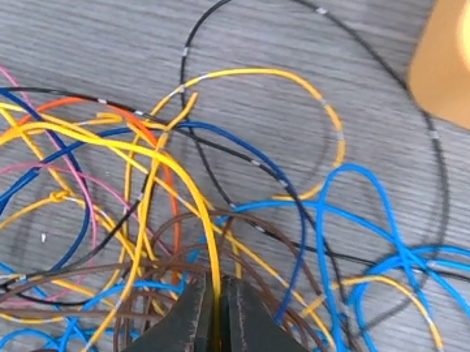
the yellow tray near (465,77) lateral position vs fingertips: 65 mm right.
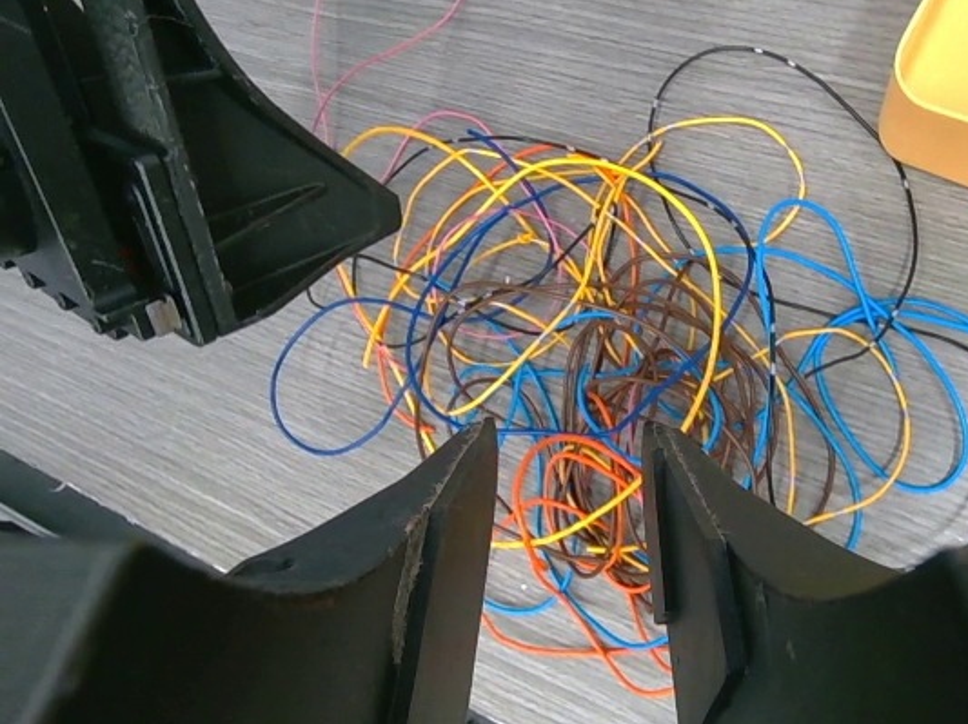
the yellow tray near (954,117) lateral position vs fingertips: 104 mm right.
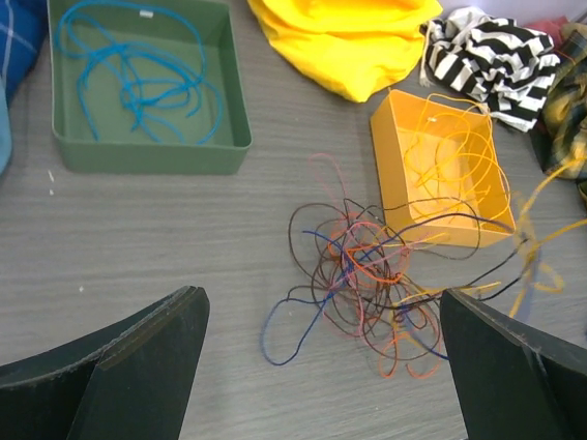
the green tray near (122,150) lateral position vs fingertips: 194 mm left.
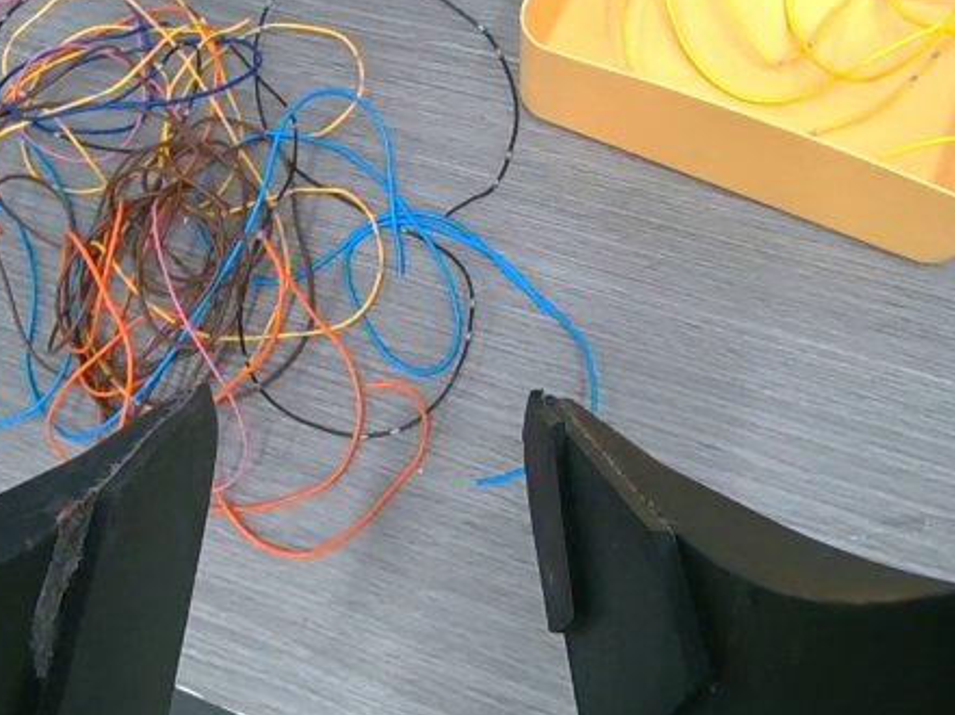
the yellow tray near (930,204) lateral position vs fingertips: 180 mm right.
